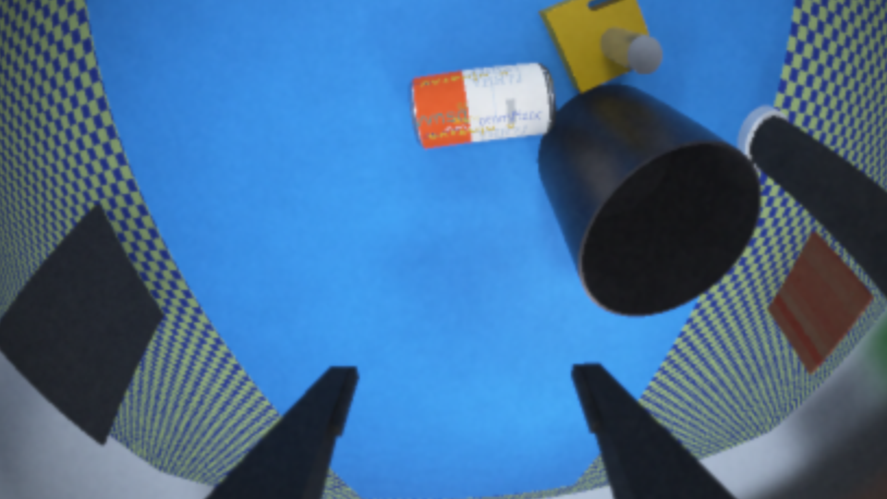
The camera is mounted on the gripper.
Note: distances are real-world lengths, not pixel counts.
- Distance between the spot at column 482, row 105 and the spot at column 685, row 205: 253 mm
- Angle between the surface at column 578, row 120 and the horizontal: 88 degrees
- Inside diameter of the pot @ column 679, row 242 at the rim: 173 mm
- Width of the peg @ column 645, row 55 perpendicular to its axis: 33 mm
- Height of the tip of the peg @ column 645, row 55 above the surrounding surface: 58 mm
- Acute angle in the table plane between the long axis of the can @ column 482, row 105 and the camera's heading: 82 degrees
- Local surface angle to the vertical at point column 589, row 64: 90 degrees
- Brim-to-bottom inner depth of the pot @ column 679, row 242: 156 mm
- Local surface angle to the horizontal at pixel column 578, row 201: 88 degrees
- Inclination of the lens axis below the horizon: 51 degrees
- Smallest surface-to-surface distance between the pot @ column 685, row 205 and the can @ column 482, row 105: 11 mm
